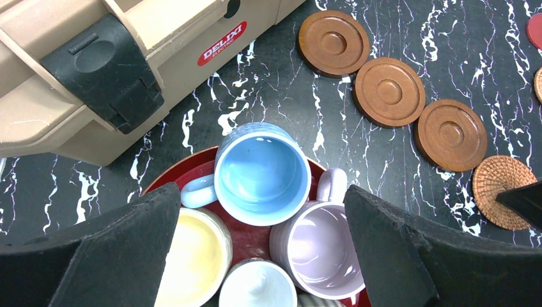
Q1. In this wrist-cam shot, is the red oval label at (234, 34) on the left or the right side of the fingers?
A1. left

Q2. Could you estimate how far the light blue mug at (258, 183) is from the fingertips of the gripper? [centimetres]
A2. 17.7

Q3. What's the distance between the gripper's fingertips and the tan toolbox at (82, 107)? [centimetres]
A3. 12.9

